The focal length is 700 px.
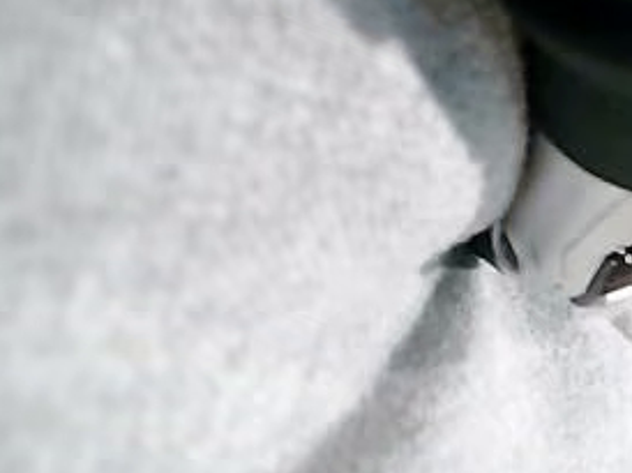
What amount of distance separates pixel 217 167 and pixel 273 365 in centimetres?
2.2

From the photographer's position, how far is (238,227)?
0.065 metres

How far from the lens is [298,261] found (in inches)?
2.78

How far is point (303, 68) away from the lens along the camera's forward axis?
6.3 cm

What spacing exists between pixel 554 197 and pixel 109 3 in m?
0.053

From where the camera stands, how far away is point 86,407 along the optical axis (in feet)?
0.202

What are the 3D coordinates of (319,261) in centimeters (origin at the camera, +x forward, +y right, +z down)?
(7.2, 0.0, 0.2)

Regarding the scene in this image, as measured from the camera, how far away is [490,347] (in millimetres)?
90

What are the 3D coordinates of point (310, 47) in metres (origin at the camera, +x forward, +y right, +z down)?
(0.063, -0.001, -0.017)

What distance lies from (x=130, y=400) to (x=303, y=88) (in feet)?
0.100

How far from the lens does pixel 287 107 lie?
64mm

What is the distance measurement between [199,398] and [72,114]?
0.028 metres

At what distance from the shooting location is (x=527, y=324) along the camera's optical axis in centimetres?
9.9

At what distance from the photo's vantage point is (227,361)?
0.068m

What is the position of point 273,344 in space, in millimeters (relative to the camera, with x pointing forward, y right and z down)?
(72, -4, 10)

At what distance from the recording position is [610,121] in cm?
6.8

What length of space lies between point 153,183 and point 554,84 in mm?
41
